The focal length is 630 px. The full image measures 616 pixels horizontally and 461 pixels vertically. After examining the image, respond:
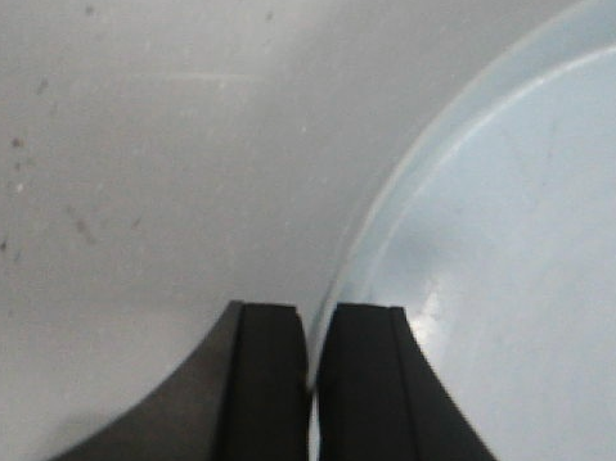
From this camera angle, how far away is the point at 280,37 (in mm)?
130

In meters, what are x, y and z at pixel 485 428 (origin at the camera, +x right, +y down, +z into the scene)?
(0.041, 0.046, 0.148)

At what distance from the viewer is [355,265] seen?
0.456 feet

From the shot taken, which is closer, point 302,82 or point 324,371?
point 324,371

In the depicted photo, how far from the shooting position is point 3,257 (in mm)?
132

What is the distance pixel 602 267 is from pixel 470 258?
1.26 inches

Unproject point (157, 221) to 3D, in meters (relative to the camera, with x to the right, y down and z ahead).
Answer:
(-0.032, -0.002, 0.134)

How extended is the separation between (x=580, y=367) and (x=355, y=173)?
7.1cm

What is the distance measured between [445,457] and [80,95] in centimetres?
9.7

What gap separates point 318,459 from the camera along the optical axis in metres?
0.09

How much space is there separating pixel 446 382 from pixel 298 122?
68 mm

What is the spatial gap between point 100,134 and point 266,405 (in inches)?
2.85

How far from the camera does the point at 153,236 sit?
0.13 metres

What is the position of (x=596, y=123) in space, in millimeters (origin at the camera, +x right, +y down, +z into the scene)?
(64, -24, 140)

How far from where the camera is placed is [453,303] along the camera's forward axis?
143 millimetres

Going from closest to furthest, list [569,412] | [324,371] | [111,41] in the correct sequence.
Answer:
[324,371], [111,41], [569,412]

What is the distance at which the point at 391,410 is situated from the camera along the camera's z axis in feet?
0.28

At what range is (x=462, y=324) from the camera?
0.14 meters

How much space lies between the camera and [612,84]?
5.49 inches

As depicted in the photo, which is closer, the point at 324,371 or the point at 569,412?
the point at 324,371

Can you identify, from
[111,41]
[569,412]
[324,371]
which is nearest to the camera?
[324,371]

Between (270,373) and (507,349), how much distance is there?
75 mm
